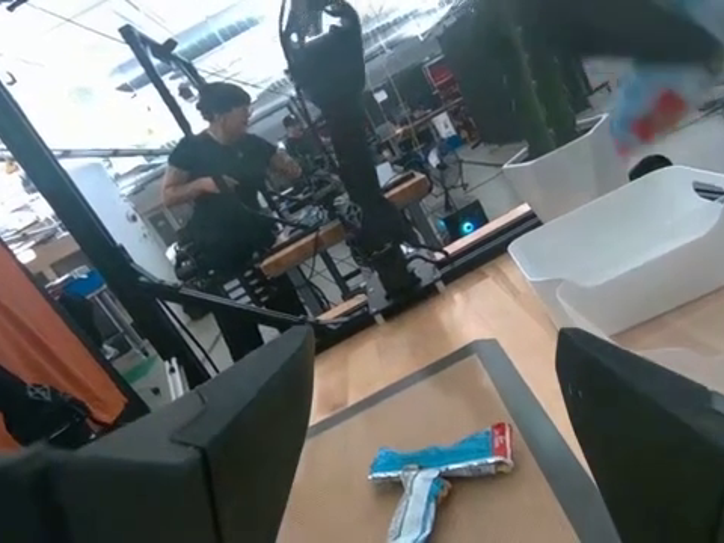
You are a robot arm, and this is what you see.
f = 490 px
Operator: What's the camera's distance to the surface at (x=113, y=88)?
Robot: Approx. 4.29 meters
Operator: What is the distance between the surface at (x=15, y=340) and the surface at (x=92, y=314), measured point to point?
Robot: Approx. 0.90 meters
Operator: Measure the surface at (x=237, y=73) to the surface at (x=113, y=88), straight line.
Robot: Approx. 1.04 meters
